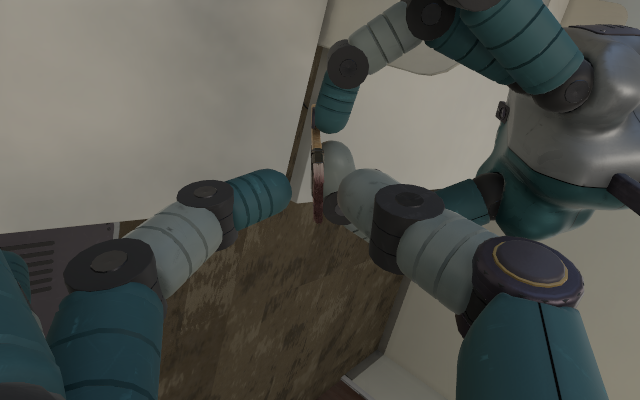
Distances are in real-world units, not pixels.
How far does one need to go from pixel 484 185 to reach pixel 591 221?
2959 mm

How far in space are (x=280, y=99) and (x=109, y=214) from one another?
0.25m

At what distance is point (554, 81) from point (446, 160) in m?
0.90

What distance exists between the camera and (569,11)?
1.46 meters

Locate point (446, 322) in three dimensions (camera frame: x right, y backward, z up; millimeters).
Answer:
(1129, -3309, -1094)

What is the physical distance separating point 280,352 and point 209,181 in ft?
7.53

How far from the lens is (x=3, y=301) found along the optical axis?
71mm

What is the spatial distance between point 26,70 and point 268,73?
0.804ft

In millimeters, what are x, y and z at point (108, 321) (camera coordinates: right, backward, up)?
(-60, -106, -35)

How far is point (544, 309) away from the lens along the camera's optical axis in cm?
10.9

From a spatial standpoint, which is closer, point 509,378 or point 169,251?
point 509,378

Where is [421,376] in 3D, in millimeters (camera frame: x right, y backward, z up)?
(955, -3488, -1661)

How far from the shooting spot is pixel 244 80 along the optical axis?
1.428 feet

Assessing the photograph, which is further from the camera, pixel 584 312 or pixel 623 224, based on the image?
pixel 584 312

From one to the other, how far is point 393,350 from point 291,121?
3.60 m

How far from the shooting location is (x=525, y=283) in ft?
0.39

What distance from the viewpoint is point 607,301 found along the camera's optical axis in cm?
259.3

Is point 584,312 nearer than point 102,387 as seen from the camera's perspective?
No

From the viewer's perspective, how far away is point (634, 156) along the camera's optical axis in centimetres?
20.6

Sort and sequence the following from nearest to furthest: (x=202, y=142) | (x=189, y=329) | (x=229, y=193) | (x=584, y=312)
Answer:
(x=229, y=193)
(x=202, y=142)
(x=189, y=329)
(x=584, y=312)

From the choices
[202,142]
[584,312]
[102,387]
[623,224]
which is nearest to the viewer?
[102,387]

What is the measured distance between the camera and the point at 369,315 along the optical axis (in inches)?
126.70

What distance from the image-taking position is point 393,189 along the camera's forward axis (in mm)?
174
